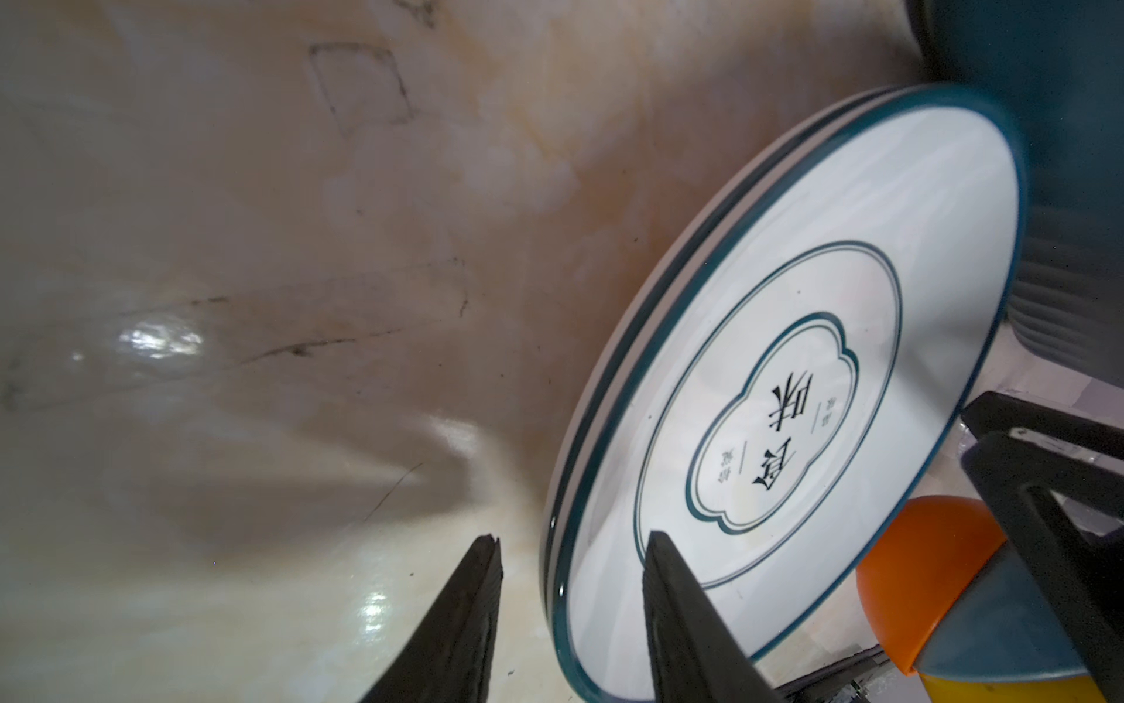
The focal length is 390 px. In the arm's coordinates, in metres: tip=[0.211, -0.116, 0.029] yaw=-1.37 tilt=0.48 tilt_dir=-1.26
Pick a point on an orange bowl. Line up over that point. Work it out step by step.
Orange bowl: pixel (942, 538)
Going straight down, the gripper lands at: (563, 562)
Gap right in the image ≈ 0.231 m
Gap up in the image ≈ -0.103 m, after correcting for the viewing angle (in raw pixels, the point is above the landing spot)
Image right, in the arm's axes = (cos(yaw), sin(yaw)) = (cos(-1.37), sin(-1.37)) = (0.199, -0.980)
Image up, in the arm's axes = (-sin(yaw), cos(yaw)) = (0.980, 0.199)
Move = gap right × image right + gap up × image up = 0.231 × (0.199, -0.980) + (-0.103) × (0.980, 0.199) = (-0.055, -0.247) m
Target = tip + move = (0.211, -0.116) + (-0.055, -0.247) = (0.156, -0.363) m
Length of the move = √((-0.055)² + (-0.247)²) = 0.253 m
Already lined up (within 0.02 m)? 0.253 ≥ 0.02, so no
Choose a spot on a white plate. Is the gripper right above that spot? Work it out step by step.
White plate: pixel (758, 443)
Going straight down, the gripper lands at: (563, 562)
Gap right in the image ≈ 0.082 m
Gap up in the image ≈ -0.003 m
Image right, in the arm's axes = (cos(yaw), sin(yaw)) = (cos(-1.37), sin(-1.37)) = (0.199, -0.980)
Image up, in the arm's axes = (-sin(yaw), cos(yaw)) = (0.980, 0.199)
Move = gap right × image right + gap up × image up = 0.082 × (0.199, -0.980) + (-0.003) × (0.980, 0.199) = (0.013, -0.081) m
Target = tip + move = (0.211, -0.116) + (0.013, -0.081) = (0.224, -0.197) m
Length of the move = √(0.013² + (-0.081)²) = 0.082 m
Lined up (within 0.02 m)? 0.082 ≥ 0.02, so no
